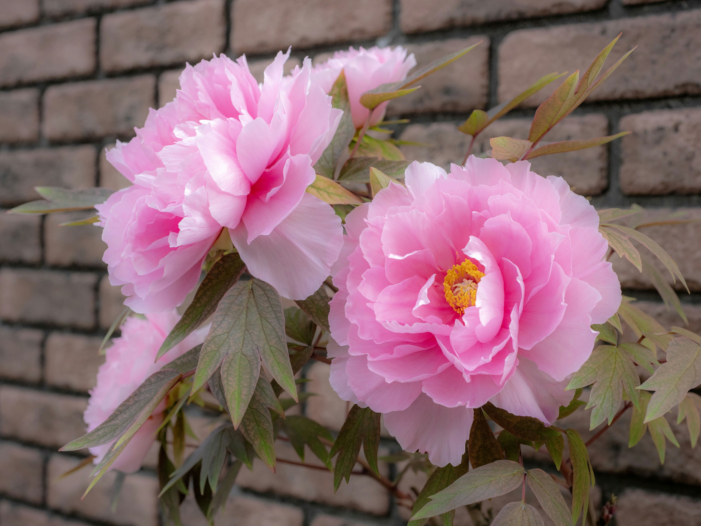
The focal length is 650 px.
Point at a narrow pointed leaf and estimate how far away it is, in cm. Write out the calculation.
Location: (205, 299)
Endpoints: (156, 360), (238, 254)
Size in pixels = √((238 - 156)² + (360 - 254)²) = 134 px
Actual size ≈ 7.9 cm
Depth = focal length · actual size / size in pixels = 650 · 7.9 / 134 = 38.3 cm
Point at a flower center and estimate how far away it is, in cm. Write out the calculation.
Location: (462, 285)
Endpoints: (455, 311), (469, 260)
Size in pixels = √((469 - 455)² + (311 - 260)²) = 53 px
Actual size ≈ 2.8 cm
Depth = focal length · actual size / size in pixels = 650 · 2.8 / 53 = 34.3 cm
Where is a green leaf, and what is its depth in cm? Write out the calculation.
Location: (129, 410)
Endpoints: (60, 449), (178, 372)
Size in pixels = √((178 - 60)² + (449 - 372)²) = 141 px
Actual size ≈ 8.0 cm
Depth = focal length · actual size / size in pixels = 650 · 8.0 / 141 = 36.9 cm
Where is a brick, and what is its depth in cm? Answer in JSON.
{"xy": [644, 71], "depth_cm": 61.2}
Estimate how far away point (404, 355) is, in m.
0.329
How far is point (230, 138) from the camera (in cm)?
34.8
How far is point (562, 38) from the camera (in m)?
0.642
